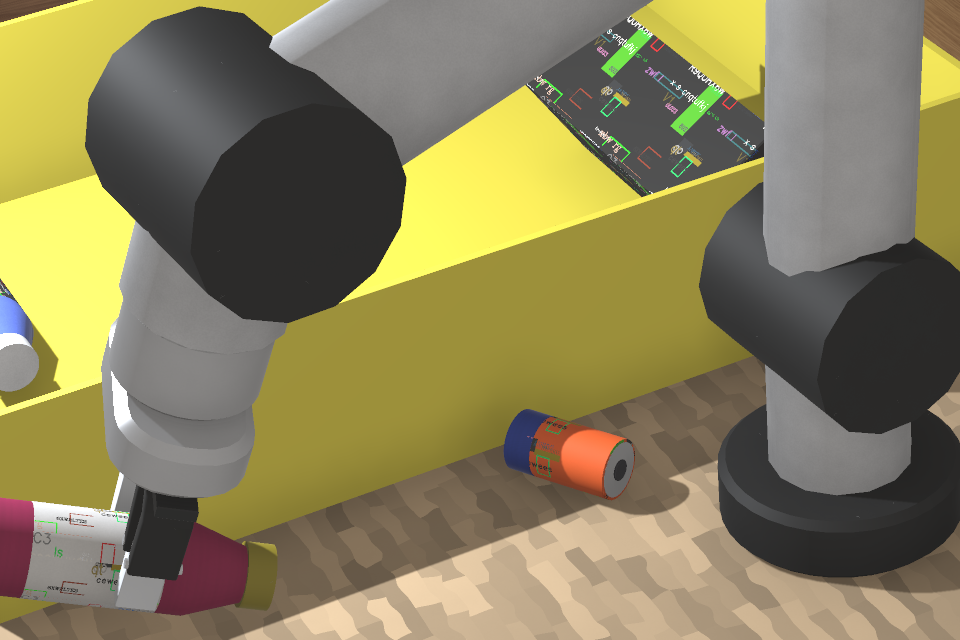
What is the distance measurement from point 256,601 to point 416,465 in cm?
27.4

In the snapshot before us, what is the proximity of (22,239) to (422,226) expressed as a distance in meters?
0.244

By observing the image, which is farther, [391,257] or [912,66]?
[391,257]

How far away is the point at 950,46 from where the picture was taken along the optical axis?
3.872m

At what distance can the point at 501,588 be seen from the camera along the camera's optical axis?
5.086 ft

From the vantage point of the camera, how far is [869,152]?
1.433 m

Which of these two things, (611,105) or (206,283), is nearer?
(206,283)

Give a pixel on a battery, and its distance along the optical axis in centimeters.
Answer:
(569, 454), 159.5 centimeters

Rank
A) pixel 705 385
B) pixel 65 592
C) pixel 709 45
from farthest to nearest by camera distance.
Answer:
pixel 709 45 > pixel 705 385 > pixel 65 592

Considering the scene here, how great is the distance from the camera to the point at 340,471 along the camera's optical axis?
5.290ft

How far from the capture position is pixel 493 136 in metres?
1.929

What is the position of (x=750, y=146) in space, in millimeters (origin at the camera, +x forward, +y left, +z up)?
(1706, -149, 96)

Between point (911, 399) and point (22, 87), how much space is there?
2.107 ft

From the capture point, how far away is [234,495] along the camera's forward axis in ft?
5.211

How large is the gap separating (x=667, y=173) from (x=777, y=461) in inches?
9.60

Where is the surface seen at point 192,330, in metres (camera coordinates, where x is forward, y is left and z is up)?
(1.249, 0.116, -0.004)

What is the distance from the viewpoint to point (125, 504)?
54.12 inches

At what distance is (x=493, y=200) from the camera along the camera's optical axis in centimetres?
186.3
